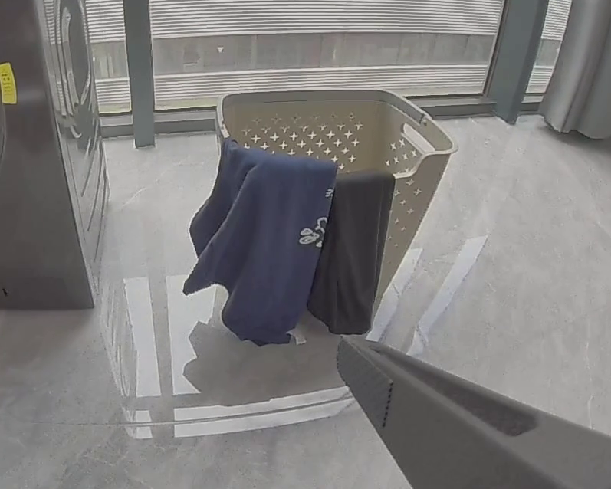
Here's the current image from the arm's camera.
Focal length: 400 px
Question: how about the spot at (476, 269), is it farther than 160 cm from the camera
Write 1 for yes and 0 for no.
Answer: 0

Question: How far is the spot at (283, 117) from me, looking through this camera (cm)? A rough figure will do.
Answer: 77

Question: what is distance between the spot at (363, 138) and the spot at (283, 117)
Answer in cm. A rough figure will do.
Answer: 19

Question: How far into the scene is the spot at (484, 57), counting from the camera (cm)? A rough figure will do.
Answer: 165

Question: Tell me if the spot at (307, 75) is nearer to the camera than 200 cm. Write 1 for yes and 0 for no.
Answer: 1

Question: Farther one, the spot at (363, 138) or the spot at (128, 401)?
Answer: spot at (363, 138)

